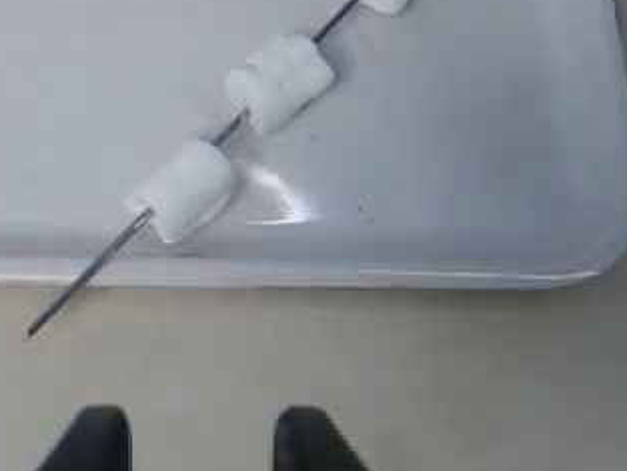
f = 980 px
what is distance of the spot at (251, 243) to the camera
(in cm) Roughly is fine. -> Roughly 26cm.
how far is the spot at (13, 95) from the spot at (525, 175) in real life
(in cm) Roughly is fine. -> Roughly 14cm.
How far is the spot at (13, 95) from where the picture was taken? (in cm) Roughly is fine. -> Roughly 27cm.
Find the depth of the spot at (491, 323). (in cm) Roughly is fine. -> Roughly 26cm.
